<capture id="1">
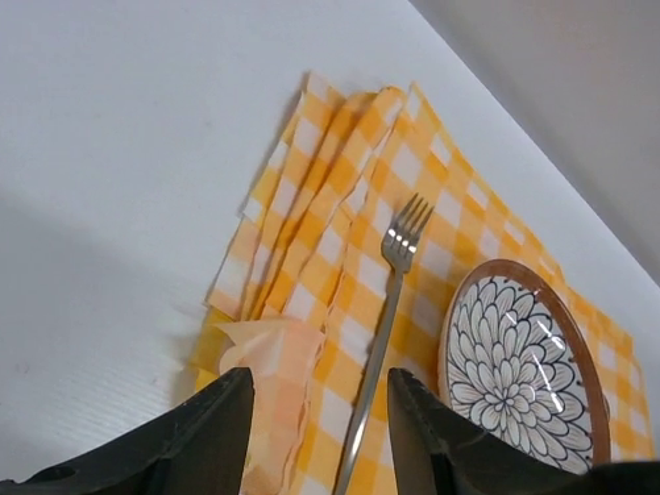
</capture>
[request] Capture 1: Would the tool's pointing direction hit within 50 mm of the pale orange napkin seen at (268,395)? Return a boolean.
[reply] false
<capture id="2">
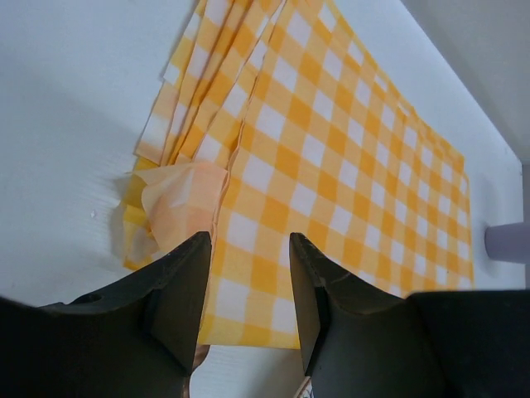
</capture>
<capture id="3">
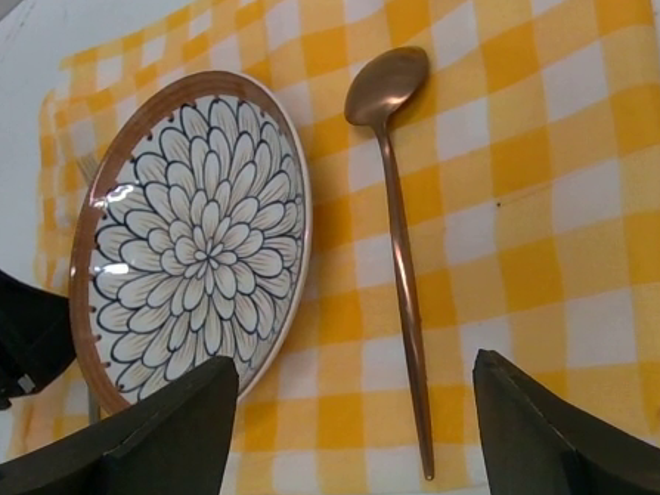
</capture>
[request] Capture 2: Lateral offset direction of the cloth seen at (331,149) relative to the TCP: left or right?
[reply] right
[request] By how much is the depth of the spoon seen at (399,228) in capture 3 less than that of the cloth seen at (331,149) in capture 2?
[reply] 49 mm
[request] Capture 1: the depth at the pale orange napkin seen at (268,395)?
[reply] 239 mm
